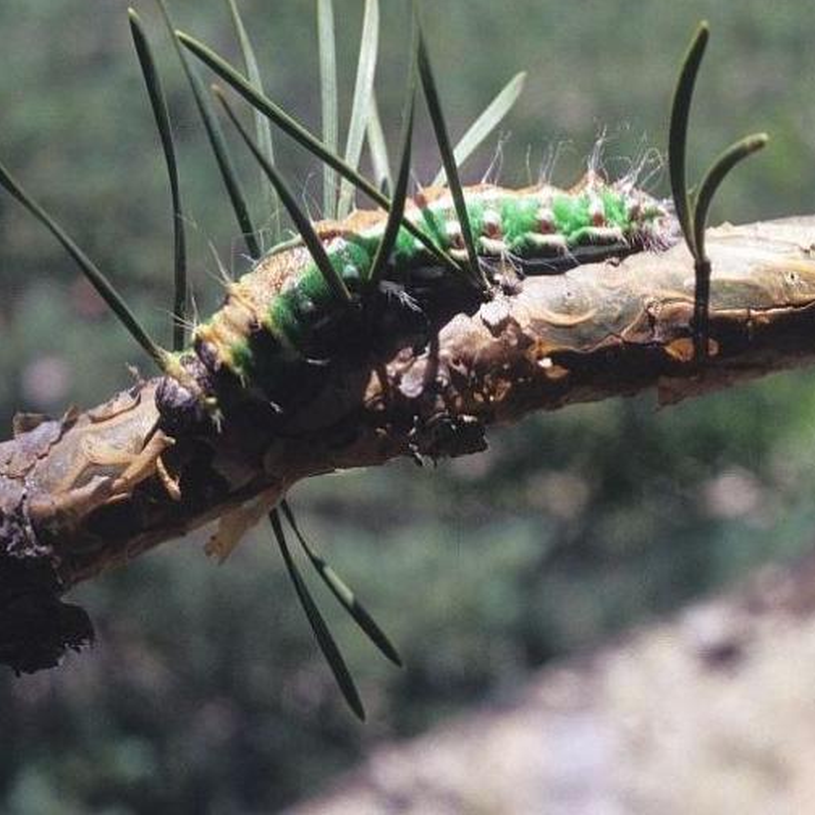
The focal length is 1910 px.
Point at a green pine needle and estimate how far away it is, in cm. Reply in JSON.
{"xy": [170, 172], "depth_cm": 21.6}
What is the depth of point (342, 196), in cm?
23.0
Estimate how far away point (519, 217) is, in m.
0.222
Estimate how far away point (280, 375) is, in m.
0.207
